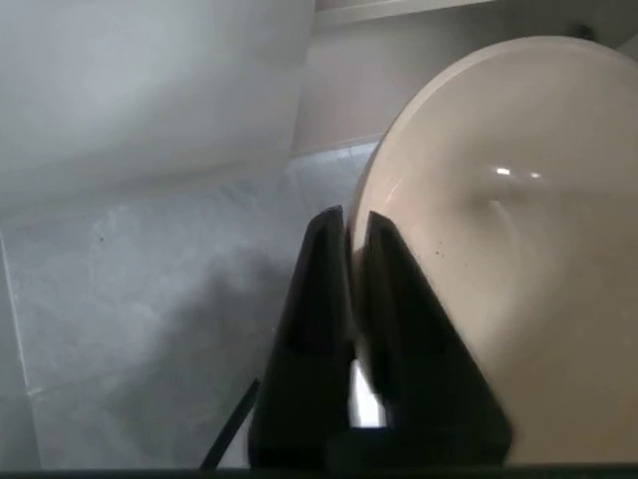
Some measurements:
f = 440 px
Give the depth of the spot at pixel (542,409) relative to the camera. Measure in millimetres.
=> Estimated at 163 millimetres.
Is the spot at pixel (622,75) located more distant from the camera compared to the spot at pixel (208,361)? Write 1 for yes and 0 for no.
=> 0
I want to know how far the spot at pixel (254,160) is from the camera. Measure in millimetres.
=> Somewhere near 541 millimetres.
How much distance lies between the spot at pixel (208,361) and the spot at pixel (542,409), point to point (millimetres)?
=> They're about 576 millimetres apart.
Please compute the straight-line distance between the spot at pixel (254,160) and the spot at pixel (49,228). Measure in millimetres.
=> Best guess: 349 millimetres.
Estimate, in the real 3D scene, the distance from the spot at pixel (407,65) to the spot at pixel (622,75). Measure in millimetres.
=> Looks like 517 millimetres.
